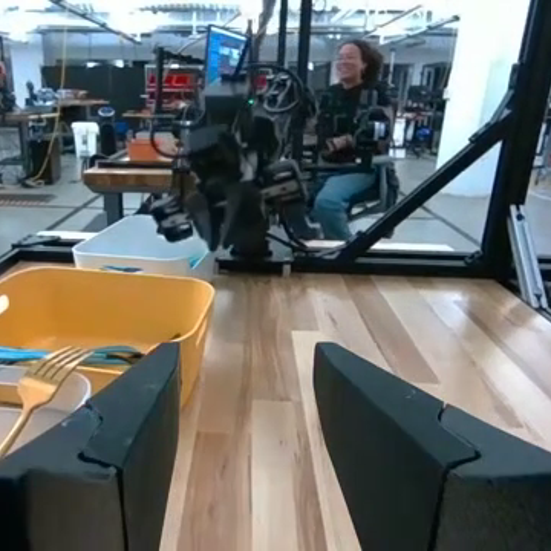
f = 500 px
Starting from the current fingertip position, how should the arm move in the gripper frame to reach the gold fork at (43, 377) in cm? Round it. Return JSON. Positive means right and down and forward. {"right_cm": -12, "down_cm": 11, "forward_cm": 18}
Exercise: find the lateral displacement from the fingertips to the yellow bin at (49, 308). Give it in cm. Round it. Return JSON. Use signs: + is right. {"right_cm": -18}
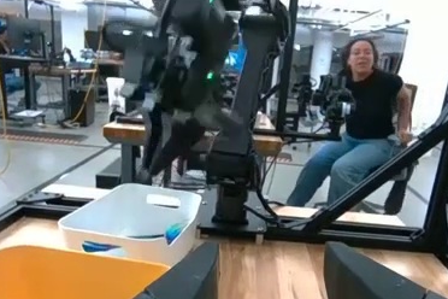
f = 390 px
Starting from the current fingertip position, how should the arm move in the gripper frame to reach the yellow bin at (30, 292) in cm? Round it. Return JSON. Positive means right and down and forward. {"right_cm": -24, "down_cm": 19, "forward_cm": 27}
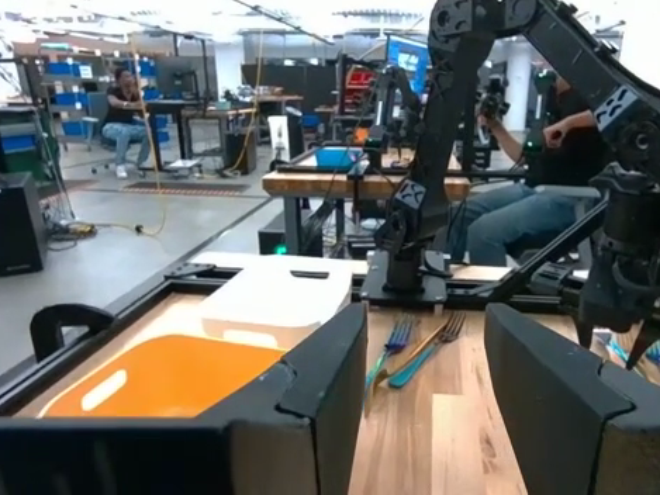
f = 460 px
Starting from the current fingertip position, how should the arm move in the gripper frame to reach the orange bin at (179, 373) in cm? Round it. Return JSON. Use signs: + is right and down and forward. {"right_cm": -22, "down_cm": 21, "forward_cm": 28}
